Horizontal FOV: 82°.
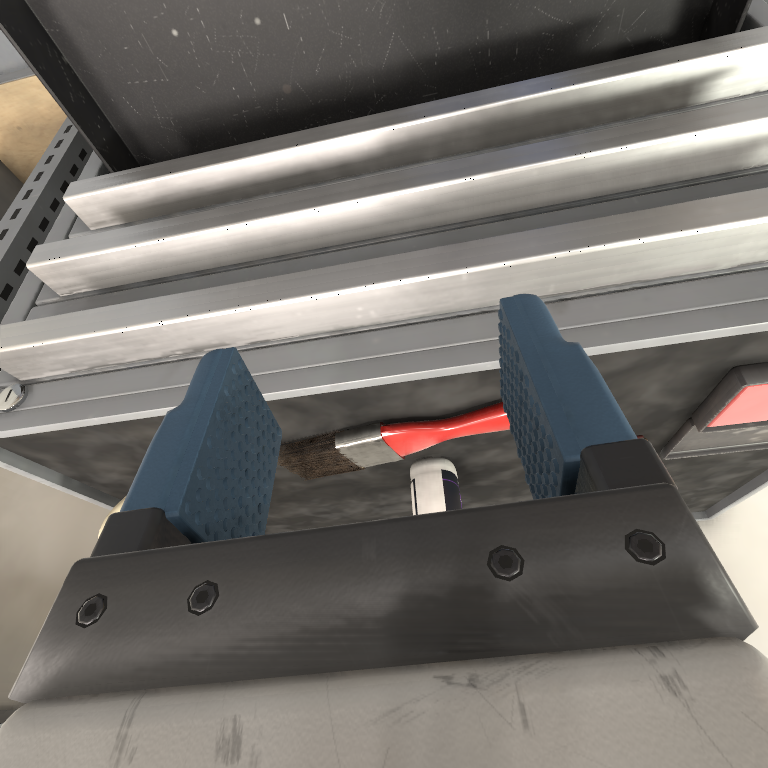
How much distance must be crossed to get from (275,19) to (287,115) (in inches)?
3.28

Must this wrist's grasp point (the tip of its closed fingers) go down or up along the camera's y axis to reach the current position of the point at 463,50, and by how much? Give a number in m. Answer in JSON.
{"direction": "up", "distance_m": 0.320}

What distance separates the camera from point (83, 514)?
0.791 metres

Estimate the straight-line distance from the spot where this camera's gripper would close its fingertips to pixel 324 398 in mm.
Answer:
173

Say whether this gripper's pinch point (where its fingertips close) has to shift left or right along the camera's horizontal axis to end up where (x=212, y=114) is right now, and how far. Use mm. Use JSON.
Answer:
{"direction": "left", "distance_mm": 179}

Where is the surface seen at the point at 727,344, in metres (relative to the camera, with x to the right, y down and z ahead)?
(0.207, -0.024, 0.268)

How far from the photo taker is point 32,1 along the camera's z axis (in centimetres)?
38.4

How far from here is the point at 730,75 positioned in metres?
0.323

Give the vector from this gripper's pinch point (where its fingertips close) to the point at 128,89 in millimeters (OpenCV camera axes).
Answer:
(-255, -293, 314)

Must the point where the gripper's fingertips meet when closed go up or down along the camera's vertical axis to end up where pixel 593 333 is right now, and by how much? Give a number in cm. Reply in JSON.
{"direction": "up", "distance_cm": 2.6}

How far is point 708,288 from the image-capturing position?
0.832 ft

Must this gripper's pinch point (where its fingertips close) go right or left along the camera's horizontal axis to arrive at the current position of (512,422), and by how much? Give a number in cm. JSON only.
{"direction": "right", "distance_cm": 3.8}

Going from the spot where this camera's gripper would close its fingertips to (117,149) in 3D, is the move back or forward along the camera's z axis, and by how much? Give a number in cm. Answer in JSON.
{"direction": "forward", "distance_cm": 34.5}

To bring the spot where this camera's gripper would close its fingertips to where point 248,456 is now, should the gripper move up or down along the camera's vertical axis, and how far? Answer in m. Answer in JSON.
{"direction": "down", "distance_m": 0.022}

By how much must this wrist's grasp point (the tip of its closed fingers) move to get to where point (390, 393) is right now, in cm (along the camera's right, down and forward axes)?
(0.6, 1.0, 16.7)

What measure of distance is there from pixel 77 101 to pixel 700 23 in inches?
23.62

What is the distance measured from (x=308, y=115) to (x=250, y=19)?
9.3 centimetres

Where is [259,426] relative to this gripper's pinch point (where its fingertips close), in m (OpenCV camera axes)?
(-0.034, 0.015, -0.003)

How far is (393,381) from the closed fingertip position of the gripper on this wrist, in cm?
13.6

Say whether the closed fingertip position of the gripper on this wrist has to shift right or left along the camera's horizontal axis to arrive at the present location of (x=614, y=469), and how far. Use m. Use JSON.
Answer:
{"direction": "right", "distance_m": 0.039}
